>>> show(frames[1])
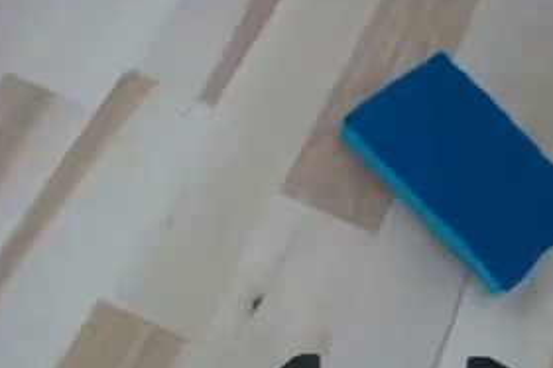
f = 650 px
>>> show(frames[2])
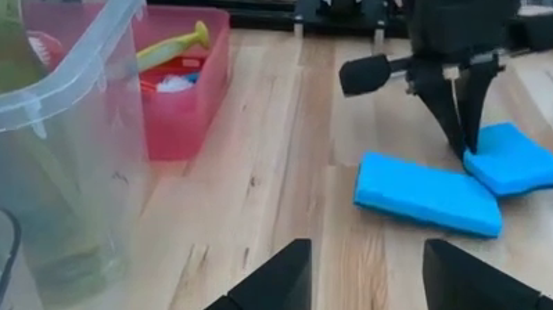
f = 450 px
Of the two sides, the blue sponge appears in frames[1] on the right.
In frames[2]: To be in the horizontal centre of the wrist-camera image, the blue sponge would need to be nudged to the left.
